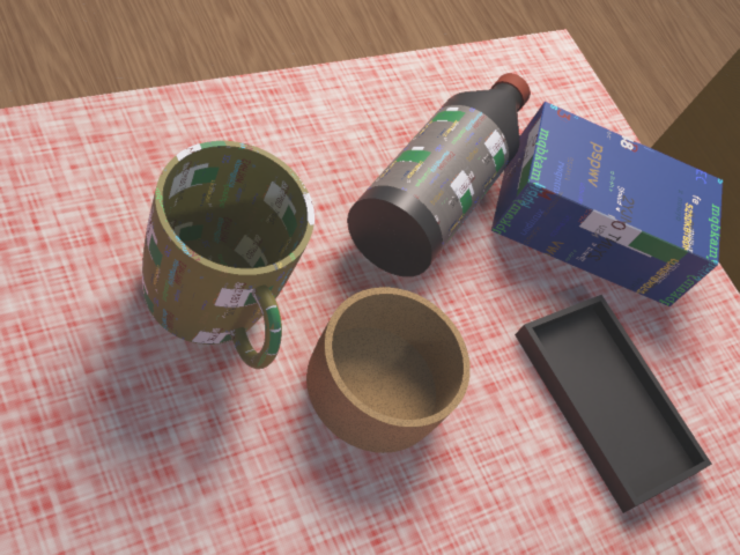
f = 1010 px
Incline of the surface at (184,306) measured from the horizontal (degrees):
86
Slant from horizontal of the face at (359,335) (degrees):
0
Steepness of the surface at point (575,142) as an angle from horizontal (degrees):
0
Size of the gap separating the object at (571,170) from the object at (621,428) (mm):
28
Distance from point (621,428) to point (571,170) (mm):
190
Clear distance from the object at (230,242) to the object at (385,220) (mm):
64
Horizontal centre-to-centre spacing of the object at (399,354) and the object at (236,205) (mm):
130
